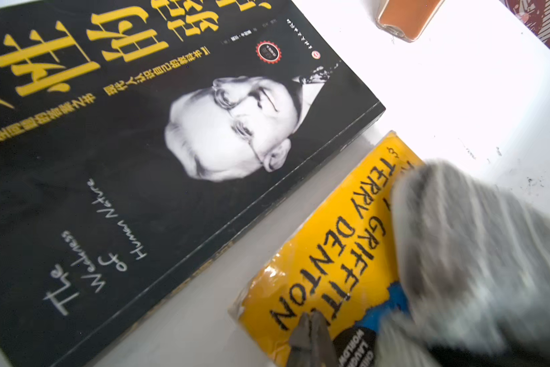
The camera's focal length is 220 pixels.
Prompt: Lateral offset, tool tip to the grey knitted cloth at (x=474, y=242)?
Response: 6.3 cm right

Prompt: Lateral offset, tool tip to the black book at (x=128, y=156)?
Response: 7.8 cm left

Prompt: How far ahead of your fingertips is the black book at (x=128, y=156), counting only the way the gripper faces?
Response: 3.2 cm

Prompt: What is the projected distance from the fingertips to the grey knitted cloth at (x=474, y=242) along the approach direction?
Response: 0.6 cm

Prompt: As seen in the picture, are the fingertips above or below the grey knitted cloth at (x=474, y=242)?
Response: Below

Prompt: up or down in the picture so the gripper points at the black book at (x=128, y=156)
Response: Up

